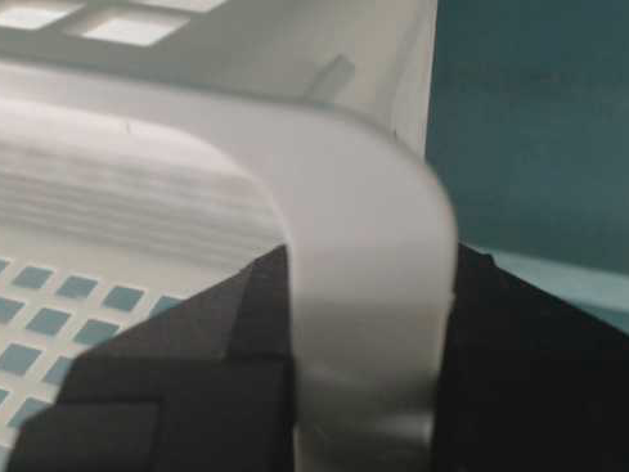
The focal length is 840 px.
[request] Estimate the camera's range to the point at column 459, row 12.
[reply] Estimated at 20.5 cm.
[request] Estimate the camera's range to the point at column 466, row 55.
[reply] Estimated at 21.1 cm.
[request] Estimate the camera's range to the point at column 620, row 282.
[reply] Estimated at 23.3 cm.
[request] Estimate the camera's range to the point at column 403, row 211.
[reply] Estimated at 9.1 cm.
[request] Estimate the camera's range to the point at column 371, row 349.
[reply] Estimated at 10.1 cm.
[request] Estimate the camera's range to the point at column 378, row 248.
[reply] Estimated at 9.4 cm.
